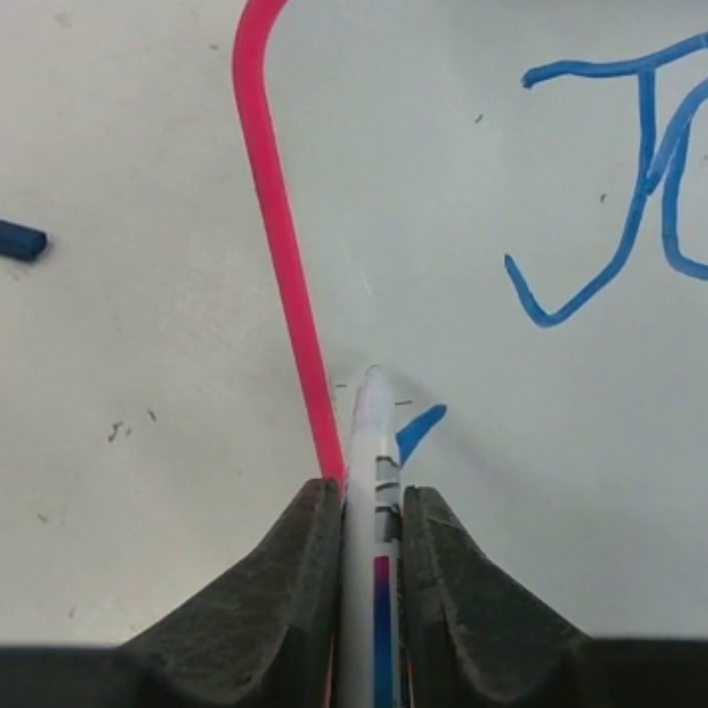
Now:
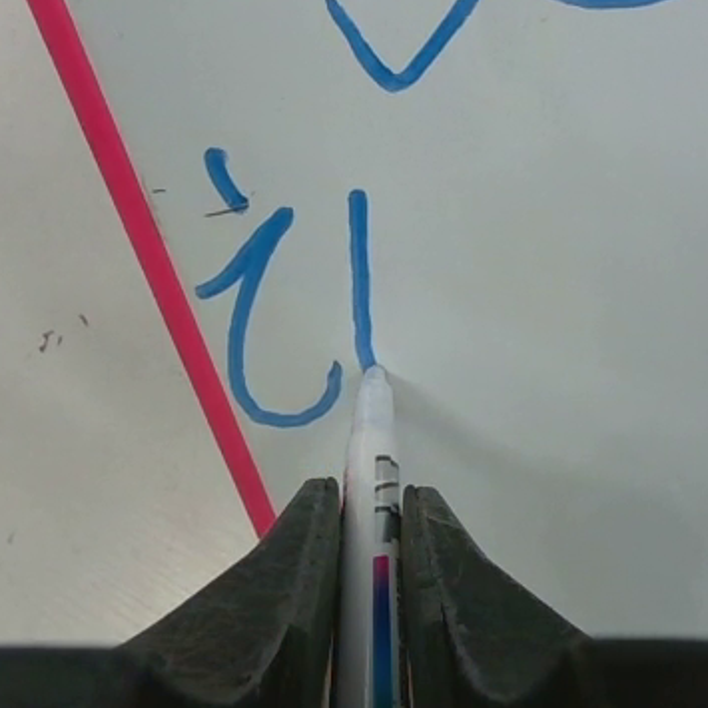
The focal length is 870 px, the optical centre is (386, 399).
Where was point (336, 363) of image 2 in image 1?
hidden
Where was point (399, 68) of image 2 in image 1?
[552, 311]
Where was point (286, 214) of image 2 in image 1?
[441, 410]
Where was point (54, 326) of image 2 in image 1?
[126, 419]
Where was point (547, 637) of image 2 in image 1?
on the gripper
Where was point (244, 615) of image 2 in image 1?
on the gripper
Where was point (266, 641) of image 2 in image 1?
on the gripper
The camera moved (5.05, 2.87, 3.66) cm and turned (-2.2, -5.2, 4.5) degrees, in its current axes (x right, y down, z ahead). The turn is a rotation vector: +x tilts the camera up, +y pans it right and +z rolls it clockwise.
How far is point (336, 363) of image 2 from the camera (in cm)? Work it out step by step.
In image 1: hidden, so can't triangulate
Depth by eye ≈ 18.2 cm
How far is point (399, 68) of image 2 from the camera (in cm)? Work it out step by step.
In image 1: (552, 311)
Lens distortion: small
With the camera's turn undone = (552, 311) rotated by (2.2, 5.2, -4.5) degrees = (627, 259)
Shift in x = 627 − 399 = 228 px
Pixels from centre = 627 − 386 = 241 px
Depth = (focal length × move right − pixels from centre × move ahead) / shift = (870 × 5.05 − 241 × 3.66) / 228 = (4393.5 − 882.06) / 228 = 3511.44 / 228 = 15.4 cm
